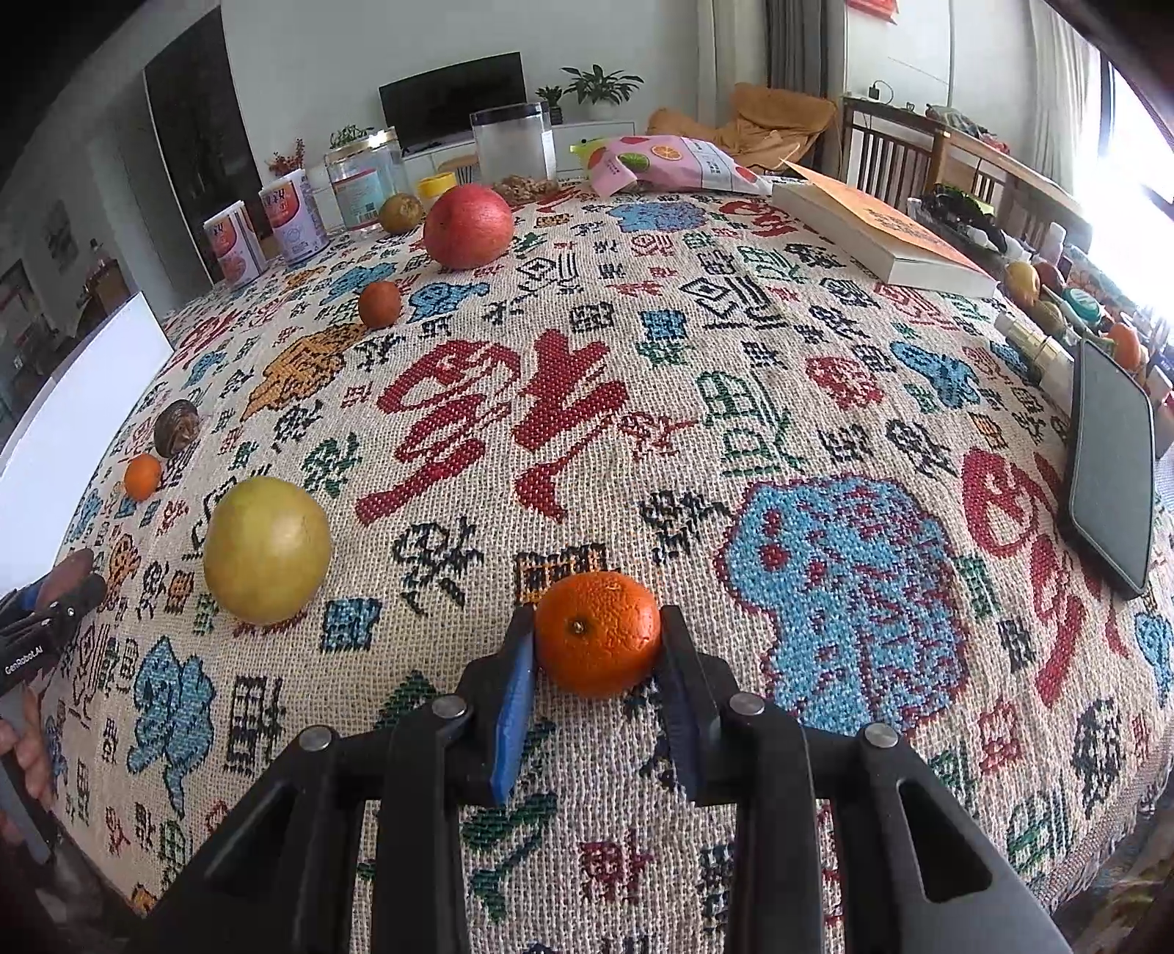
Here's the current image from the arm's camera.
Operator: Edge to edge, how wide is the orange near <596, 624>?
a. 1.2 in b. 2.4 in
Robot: a
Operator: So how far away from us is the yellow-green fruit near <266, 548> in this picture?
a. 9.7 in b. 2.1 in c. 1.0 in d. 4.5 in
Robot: d
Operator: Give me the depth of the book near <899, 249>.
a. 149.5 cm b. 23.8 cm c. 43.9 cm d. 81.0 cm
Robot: b
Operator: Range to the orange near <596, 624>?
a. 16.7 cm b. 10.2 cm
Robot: b
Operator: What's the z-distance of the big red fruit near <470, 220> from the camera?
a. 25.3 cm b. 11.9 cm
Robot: a
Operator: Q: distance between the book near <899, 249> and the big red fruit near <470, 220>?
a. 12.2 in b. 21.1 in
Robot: a
